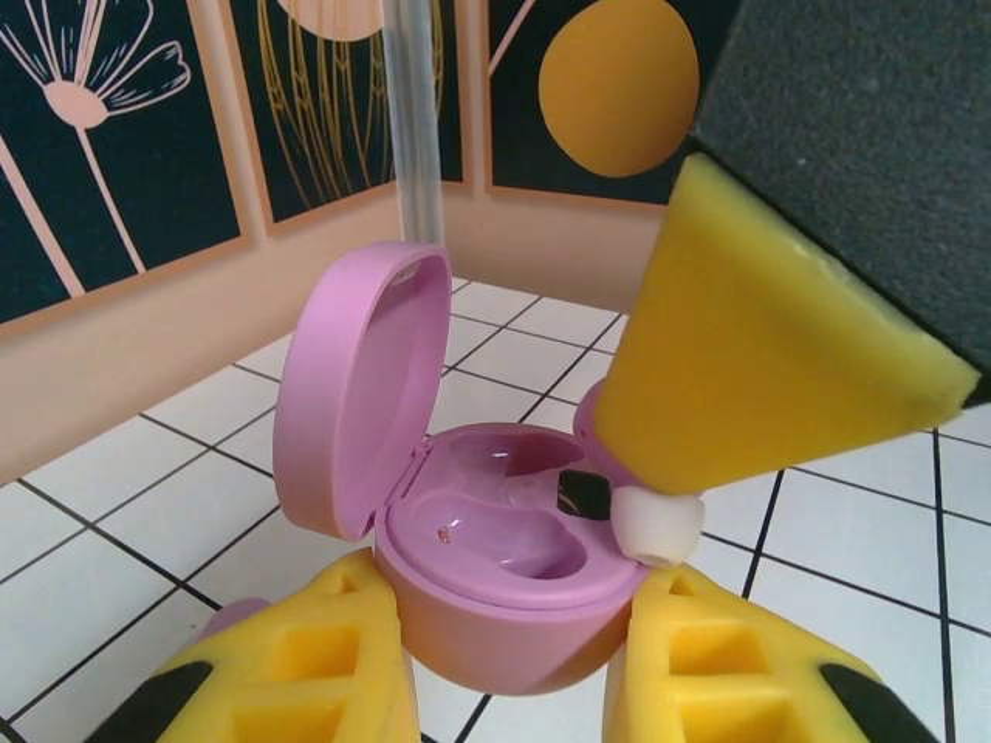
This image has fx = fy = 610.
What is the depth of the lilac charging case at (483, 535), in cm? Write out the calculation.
True span ≈ 5.8 cm
Opposite edges: (306, 306), (589, 672)
Apparent span = √((589 - 306)² + (672 - 306)²) = 463 px
Depth = focal length × true span / apparent span = 610 × 5.8 / 463 = 7.6 cm
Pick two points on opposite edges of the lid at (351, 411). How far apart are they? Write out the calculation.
True span ≈ 4.0 cm
Opposite edges: (322, 531), (394, 243)
Apparent span = √((394 - 322)² + (531 - 243)²) = 297 px
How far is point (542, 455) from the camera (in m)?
0.12
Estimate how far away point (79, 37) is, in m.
0.44
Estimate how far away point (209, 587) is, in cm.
37.2
